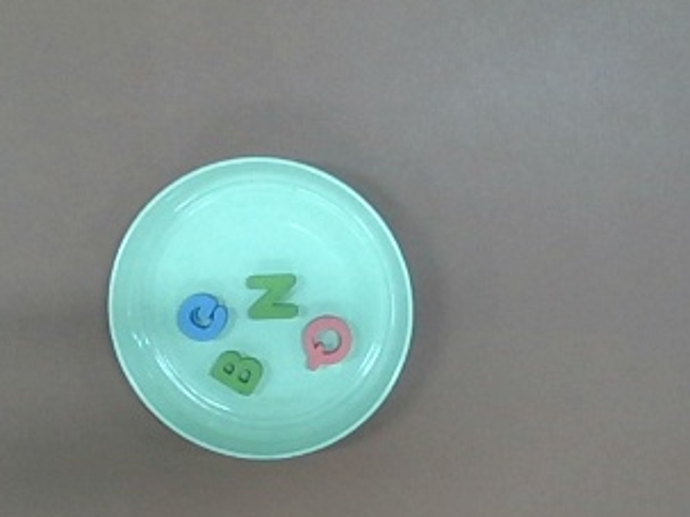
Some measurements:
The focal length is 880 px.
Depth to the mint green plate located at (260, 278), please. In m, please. Close to 0.591m.
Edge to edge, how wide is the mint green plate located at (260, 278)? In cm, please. 19.7cm wide.
